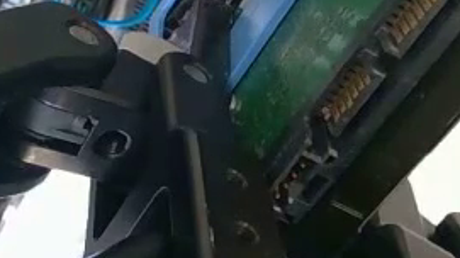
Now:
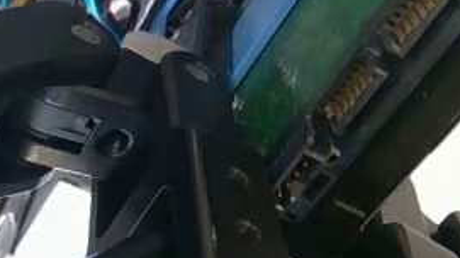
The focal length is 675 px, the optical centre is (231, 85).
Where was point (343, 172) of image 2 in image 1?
moved
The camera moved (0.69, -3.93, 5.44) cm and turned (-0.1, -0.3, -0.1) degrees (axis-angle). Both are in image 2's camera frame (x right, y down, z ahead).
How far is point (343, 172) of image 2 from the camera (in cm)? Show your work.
Match in image 1: it moved, so can't triangulate
Estimated depth ~ 10.9 cm
